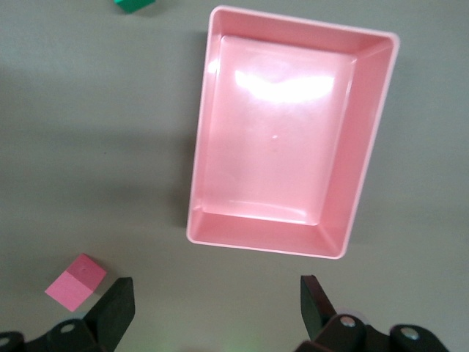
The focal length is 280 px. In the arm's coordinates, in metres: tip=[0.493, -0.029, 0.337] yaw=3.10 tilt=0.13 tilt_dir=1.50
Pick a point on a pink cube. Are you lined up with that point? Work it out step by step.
Pink cube: pixel (78, 281)
Where the gripper would land: (228, 164)
Error right in the image ≈ -0.257 m
Error up in the image ≈ -0.190 m
Image right, in the arm's axes = (cos(yaw), sin(yaw)) = (cos(3.10), sin(3.10)) = (-0.999, 0.042)
Image up, in the arm's axes = (-sin(yaw), cos(yaw)) = (-0.042, -0.999)
Move = error right × image right + error up × image up = -0.257 × (-0.999, 0.042) + (-0.190) × (-0.042, -0.999) = (0.265, 0.179) m
New position = tip + move = (0.493, -0.029) + (0.265, 0.179) = (0.758, 0.150) m
Length of the move = √(0.265² + 0.179²) = 0.320 m
Lined up (within 0.02 m)? 0.320 ≥ 0.02, so no
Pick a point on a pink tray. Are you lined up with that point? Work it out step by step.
Pink tray: pixel (295, 87)
Where the gripper would land: (228, 164)
Error right in the image ≈ 0.112 m
Error up in the image ≈ 0.128 m
Image right, in the arm's axes = (cos(yaw), sin(yaw)) = (cos(3.10), sin(3.10)) = (-0.999, 0.042)
Image up, in the arm's axes = (-sin(yaw), cos(yaw)) = (-0.042, -0.999)
Move = error right × image right + error up × image up = 0.112 × (-0.999, 0.042) + 0.128 × (-0.042, -0.999) = (-0.117, -0.123) m
New position = tip + move = (0.493, -0.029) + (-0.117, -0.123) = (0.376, -0.152) m
Length of the move = √((-0.117)² + (-0.123)²) = 0.170 m
Lined up (within 0.02 m)? 0.170 ≥ 0.02, so no
